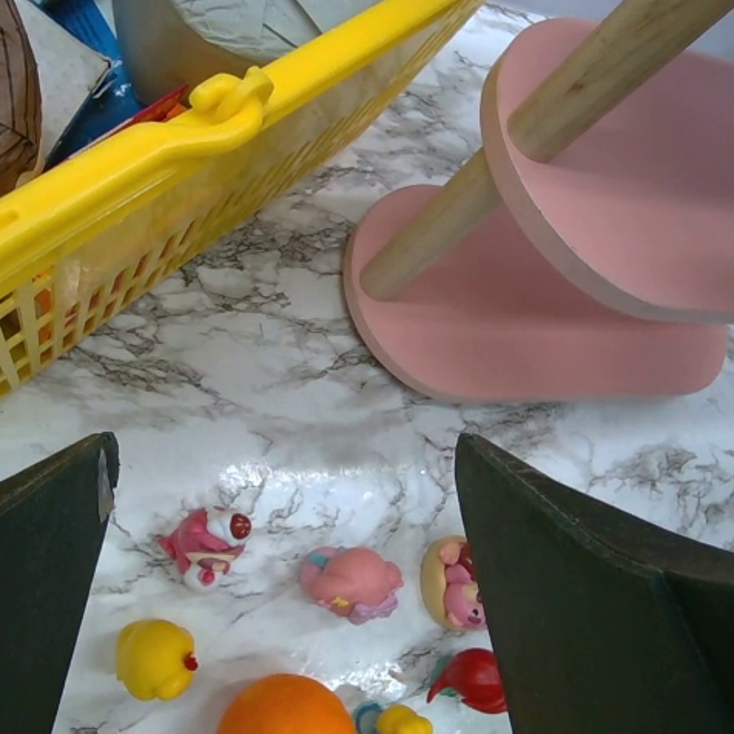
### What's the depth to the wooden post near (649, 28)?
0.223 metres

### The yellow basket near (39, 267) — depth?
0.159 metres

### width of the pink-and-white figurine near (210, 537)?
0.037 metres

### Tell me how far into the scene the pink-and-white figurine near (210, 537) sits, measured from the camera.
0.318 metres

